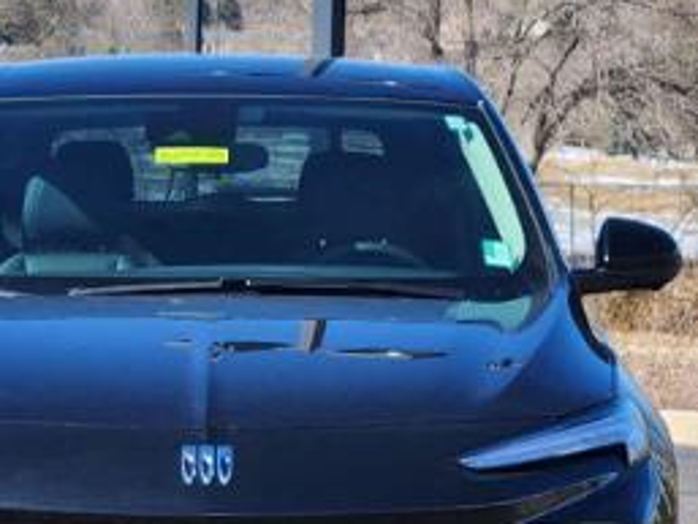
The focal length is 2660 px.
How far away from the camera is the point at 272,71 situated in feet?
23.0

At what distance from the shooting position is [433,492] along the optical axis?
4.79 metres

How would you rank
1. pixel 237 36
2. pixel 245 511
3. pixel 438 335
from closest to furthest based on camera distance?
pixel 245 511
pixel 438 335
pixel 237 36

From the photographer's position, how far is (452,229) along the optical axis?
6389mm

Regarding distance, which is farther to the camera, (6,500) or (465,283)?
(465,283)

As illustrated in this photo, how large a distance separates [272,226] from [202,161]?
11.5 inches

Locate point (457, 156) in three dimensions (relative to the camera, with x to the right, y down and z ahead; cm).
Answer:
(27, -26, 667)

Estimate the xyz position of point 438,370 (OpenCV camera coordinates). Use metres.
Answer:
(0.18, 0.22, 5.27)

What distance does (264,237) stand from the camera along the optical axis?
20.7 ft

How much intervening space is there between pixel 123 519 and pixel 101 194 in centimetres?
183

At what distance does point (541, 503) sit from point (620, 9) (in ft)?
134

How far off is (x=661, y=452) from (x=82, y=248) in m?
1.56

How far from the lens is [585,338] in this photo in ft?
18.8

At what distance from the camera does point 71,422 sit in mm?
4905

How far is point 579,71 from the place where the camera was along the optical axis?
45.6 meters

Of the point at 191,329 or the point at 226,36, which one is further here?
the point at 226,36

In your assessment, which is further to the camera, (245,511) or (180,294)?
(180,294)

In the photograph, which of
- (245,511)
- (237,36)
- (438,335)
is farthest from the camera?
(237,36)

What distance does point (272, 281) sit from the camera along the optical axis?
19.8 ft

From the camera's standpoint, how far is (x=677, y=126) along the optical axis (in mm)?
45081

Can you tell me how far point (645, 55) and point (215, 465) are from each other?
40872mm

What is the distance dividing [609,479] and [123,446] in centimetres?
92

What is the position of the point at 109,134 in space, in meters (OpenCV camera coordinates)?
(-0.60, -0.32, 6.63)
